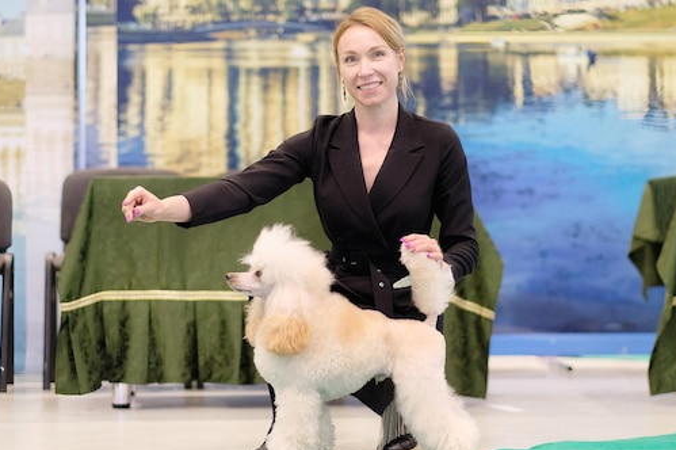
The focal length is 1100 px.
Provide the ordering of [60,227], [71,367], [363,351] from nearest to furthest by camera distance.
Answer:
[363,351]
[71,367]
[60,227]

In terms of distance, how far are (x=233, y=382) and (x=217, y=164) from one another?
2.59 meters

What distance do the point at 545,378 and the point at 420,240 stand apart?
2.93m

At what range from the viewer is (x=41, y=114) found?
626cm

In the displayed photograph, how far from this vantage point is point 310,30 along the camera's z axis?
264 inches

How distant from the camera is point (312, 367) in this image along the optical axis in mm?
2743

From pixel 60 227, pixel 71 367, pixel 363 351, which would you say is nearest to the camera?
pixel 363 351

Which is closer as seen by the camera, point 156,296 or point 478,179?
point 156,296

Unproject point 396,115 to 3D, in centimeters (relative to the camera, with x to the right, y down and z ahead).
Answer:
(17, -31, 313)

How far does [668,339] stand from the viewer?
4271 millimetres

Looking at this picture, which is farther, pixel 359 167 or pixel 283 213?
pixel 283 213

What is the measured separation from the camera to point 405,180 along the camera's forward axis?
305 centimetres

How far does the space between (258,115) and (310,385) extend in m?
4.02

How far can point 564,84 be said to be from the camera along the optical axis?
6.67 m

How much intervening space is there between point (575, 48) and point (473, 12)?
0.66m

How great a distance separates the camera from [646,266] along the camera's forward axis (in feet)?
14.9

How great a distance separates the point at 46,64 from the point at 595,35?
10.7 ft

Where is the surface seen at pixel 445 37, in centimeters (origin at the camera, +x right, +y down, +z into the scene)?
(65, -115, 673)

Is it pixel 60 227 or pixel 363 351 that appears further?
pixel 60 227

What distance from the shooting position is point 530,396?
4.70m

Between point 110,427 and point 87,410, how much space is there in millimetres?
503

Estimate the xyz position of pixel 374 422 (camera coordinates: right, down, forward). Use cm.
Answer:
(13, 70, 391)

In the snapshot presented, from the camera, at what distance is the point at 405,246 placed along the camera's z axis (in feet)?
8.96
